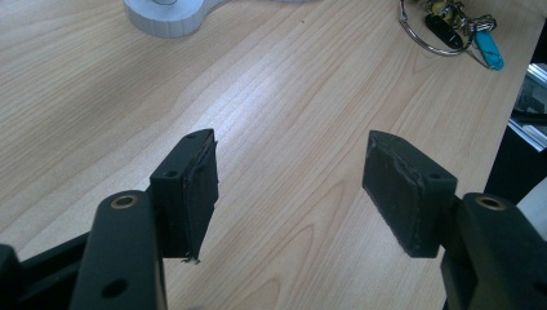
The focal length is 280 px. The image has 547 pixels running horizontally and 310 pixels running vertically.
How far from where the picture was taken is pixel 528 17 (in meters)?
0.342

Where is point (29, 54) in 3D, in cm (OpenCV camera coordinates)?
(-15.9, -6.5, 18.1)

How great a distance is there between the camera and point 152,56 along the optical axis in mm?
201

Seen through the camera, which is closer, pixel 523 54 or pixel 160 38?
pixel 160 38

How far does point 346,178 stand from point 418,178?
0.122 metres

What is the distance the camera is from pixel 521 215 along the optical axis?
0.066m

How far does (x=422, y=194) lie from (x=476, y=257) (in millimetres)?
20

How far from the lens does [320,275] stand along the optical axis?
6.66 inches

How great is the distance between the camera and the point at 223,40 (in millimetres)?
221

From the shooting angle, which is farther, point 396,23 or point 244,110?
point 396,23

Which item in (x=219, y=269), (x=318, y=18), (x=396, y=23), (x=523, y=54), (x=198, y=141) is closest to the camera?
(x=198, y=141)

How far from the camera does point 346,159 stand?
0.205 metres

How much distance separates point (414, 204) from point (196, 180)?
6.4 cm

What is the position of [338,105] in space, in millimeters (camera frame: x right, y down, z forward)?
(53, -39, 223)

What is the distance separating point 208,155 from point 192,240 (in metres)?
0.030

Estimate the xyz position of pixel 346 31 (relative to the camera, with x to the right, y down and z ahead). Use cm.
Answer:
(6.9, -11.4, 25.9)

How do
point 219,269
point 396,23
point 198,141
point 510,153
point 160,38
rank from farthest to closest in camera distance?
1. point 510,153
2. point 396,23
3. point 160,38
4. point 219,269
5. point 198,141

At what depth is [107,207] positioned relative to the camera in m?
0.071

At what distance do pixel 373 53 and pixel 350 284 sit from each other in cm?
19.8

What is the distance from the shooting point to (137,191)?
77 millimetres

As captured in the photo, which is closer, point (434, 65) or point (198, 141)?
point (198, 141)

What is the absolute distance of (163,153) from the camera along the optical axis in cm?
17.6
